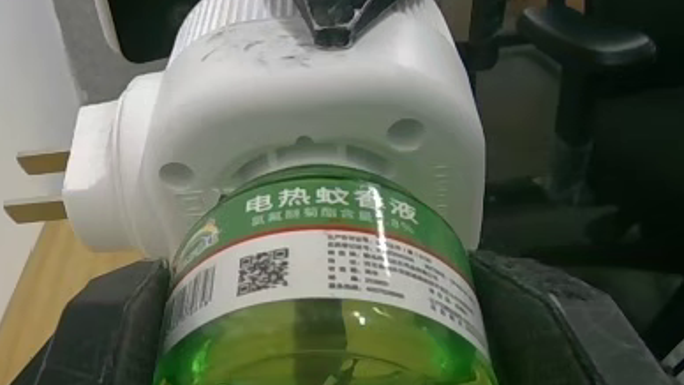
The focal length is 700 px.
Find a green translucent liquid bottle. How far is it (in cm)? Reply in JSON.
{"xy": [282, 322], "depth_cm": 7.2}
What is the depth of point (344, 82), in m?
0.09
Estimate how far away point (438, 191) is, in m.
0.10
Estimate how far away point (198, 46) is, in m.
0.10
